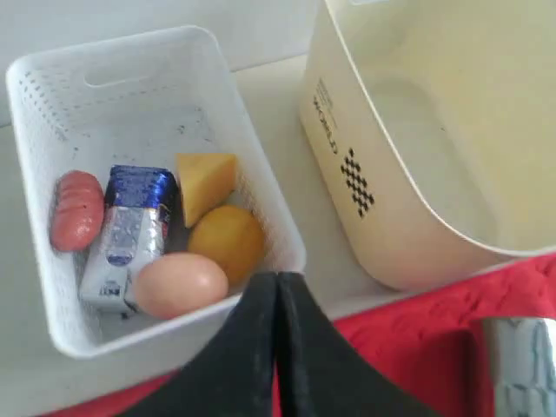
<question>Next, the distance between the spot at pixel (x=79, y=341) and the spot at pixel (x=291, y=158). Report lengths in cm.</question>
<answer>I'd say 22.7 cm.</answer>
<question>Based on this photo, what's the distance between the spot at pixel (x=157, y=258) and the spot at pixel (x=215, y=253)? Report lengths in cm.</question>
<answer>Best guess: 4.0 cm.</answer>
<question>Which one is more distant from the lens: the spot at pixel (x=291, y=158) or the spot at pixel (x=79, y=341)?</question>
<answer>The spot at pixel (x=291, y=158) is further away.</answer>
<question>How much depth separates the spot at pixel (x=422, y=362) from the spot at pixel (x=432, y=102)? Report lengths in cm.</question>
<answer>11.3 cm, approximately.</answer>
